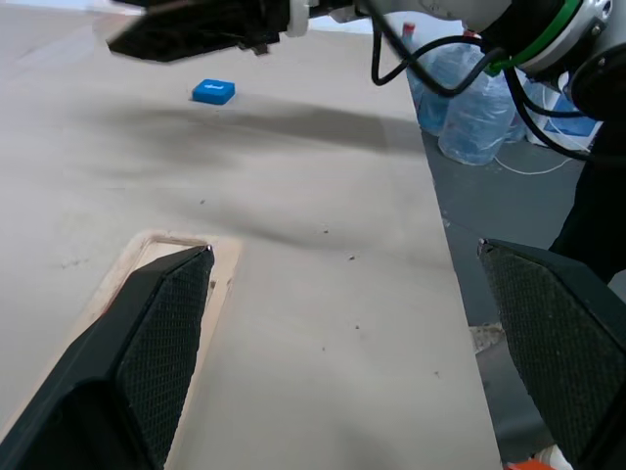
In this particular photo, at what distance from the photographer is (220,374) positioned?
0.161 metres

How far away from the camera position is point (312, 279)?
205 millimetres

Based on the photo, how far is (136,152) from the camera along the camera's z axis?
28.1 centimetres

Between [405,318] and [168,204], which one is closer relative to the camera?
[405,318]

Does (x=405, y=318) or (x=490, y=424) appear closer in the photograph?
(x=490, y=424)

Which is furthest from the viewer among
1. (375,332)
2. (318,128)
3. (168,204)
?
(318,128)

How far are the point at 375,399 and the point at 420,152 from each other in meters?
0.222

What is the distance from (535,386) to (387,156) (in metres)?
0.252

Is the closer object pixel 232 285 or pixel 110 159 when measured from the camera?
pixel 232 285

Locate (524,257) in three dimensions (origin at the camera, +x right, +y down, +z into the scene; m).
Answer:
(0.047, 0.005, 0.084)

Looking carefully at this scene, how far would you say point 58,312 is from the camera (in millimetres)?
177

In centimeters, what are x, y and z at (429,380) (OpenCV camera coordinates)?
(5.1, 6.2, 16.5)

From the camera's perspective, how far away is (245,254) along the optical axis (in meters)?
0.216

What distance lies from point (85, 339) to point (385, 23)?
0.251m

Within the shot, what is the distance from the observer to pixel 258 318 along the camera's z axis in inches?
7.25

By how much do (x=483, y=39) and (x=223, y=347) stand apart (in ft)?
0.828

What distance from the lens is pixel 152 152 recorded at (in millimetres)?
283

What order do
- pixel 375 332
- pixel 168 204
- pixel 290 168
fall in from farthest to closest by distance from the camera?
pixel 290 168
pixel 168 204
pixel 375 332

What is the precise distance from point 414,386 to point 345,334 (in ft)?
0.123

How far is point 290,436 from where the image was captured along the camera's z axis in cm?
14.4

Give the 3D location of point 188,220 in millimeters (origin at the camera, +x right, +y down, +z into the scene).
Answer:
(-75, -10, 232)

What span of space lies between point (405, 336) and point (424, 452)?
52mm

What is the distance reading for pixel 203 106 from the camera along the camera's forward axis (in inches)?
13.76
